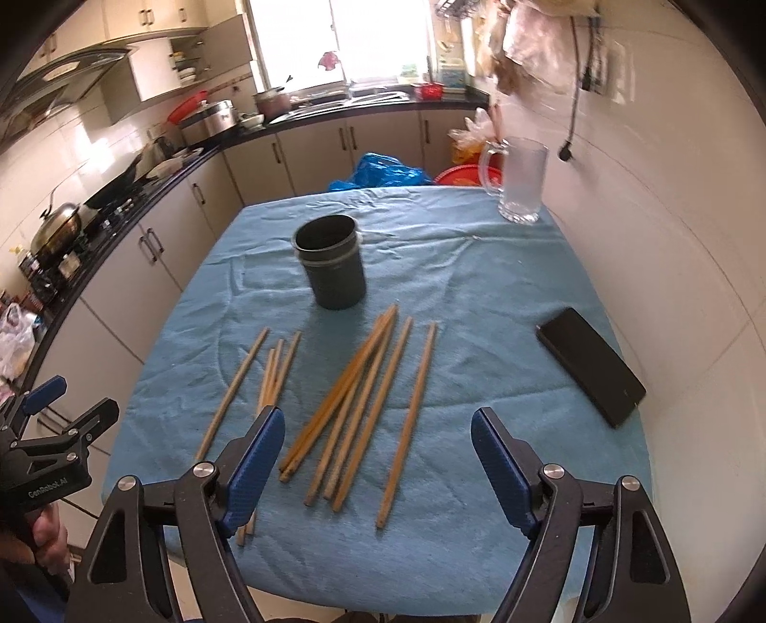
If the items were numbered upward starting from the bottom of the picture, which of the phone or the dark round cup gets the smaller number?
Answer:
The phone
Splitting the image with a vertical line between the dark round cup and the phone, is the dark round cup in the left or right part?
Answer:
Left
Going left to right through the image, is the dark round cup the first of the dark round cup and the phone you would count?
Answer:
Yes
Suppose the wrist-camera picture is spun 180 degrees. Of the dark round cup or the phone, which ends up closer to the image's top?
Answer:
The phone
